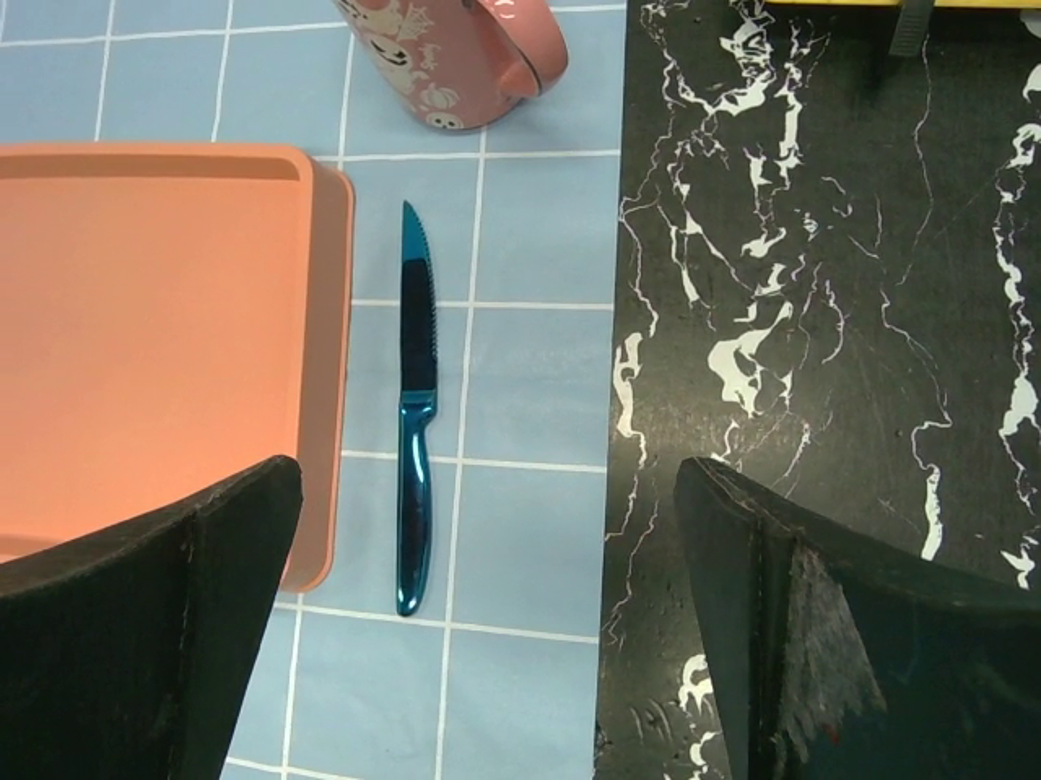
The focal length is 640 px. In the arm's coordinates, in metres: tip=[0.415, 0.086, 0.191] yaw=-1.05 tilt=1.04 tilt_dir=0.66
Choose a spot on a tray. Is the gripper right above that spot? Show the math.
Tray: pixel (174, 285)
Going straight down, the gripper lands at: (570, 478)
Gap right in the image ~ -0.216 m
Gap up in the image ~ 0.104 m
Image right, in the arm's axes = (cos(yaw), sin(yaw)) = (cos(-1.05), sin(-1.05)) = (0.498, -0.867)
Image up, in the arm's axes = (-sin(yaw), cos(yaw)) = (0.867, 0.498)
Move = gap right * image right + gap up * image up = -0.216 * (0.498, -0.867) + 0.104 * (0.867, 0.498) = (-0.017, 0.239) m
New position = tip + move = (0.415, 0.086) + (-0.017, 0.239) = (0.398, 0.325) m
Distance to move = sqrt((-0.017)**2 + 0.239**2) = 0.240 m
Lined up (within 0.02 m)? 0.240 >= 0.02, so no
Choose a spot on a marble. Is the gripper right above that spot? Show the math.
Marble: pixel (830, 285)
Going straight down, the gripper lands at: (570, 478)
Gap right in the image ~ 0.128 m
Gap up in the image ~ 0.092 m
Image right, in the arm's axes = (cos(yaw), sin(yaw)) = (cos(-1.05), sin(-1.05)) = (0.498, -0.867)
Image up, in the arm's axes = (-sin(yaw), cos(yaw)) = (0.867, 0.498)
Move = gap right * image right + gap up * image up = 0.128 * (0.498, -0.867) + 0.092 * (0.867, 0.498) = (0.144, -0.065) m
New position = tip + move = (0.415, 0.086) + (0.144, -0.065) = (0.559, 0.021) m
Distance to move = sqrt(0.144**2 + (-0.065)**2) = 0.158 m
Lined up (within 0.02 m)? 0.158 >= 0.02, so no
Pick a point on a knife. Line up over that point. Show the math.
Knife: pixel (417, 407)
Going straight down, the gripper lands at: (570, 478)
Gap right in the image ~ -0.079 m
Gap up in the image ~ 0.036 m
Image right, in the arm's axes = (cos(yaw), sin(yaw)) = (cos(-1.05), sin(-1.05)) = (0.498, -0.867)
Image up, in the arm's axes = (-sin(yaw), cos(yaw)) = (0.867, 0.498)
Move = gap right * image right + gap up * image up = -0.079 * (0.498, -0.867) + 0.036 * (0.867, 0.498) = (-0.008, 0.086) m
New position = tip + move = (0.415, 0.086) + (-0.008, 0.086) = (0.407, 0.172) m
Distance to move = sqrt((-0.008)**2 + 0.086**2) = 0.086 m
Lined up already (within 0.02 m)? 0.086 >= 0.02, so no
